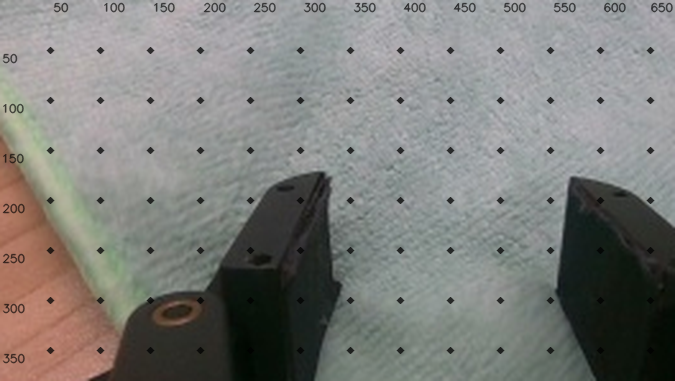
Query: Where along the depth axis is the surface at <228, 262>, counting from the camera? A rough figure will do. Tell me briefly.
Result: 74 millimeters.
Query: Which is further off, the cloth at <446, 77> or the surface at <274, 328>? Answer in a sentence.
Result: It would be the cloth at <446, 77>.
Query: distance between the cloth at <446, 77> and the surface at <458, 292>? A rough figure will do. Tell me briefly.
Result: Looks like 58 millimeters.
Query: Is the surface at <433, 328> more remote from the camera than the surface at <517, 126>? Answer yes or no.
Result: No
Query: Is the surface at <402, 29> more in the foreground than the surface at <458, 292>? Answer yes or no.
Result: No
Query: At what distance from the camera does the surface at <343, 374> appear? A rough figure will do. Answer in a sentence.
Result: It's roughly 91 millimeters from the lens.
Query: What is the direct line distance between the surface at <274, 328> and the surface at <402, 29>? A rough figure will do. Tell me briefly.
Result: About 93 millimeters.
